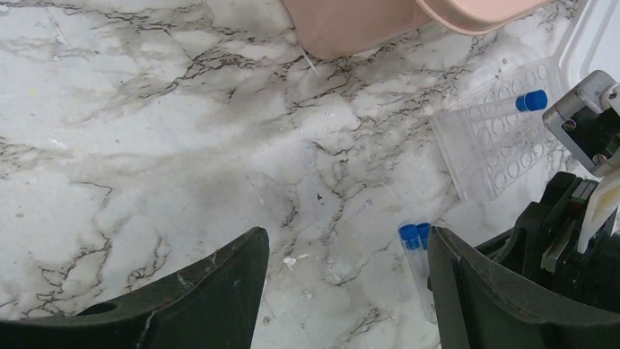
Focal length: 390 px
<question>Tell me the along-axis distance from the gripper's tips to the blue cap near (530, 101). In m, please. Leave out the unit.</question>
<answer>0.120</answer>
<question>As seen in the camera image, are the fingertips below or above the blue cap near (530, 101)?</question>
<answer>below</answer>
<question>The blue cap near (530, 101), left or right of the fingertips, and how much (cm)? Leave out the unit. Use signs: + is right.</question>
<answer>11.2</answer>
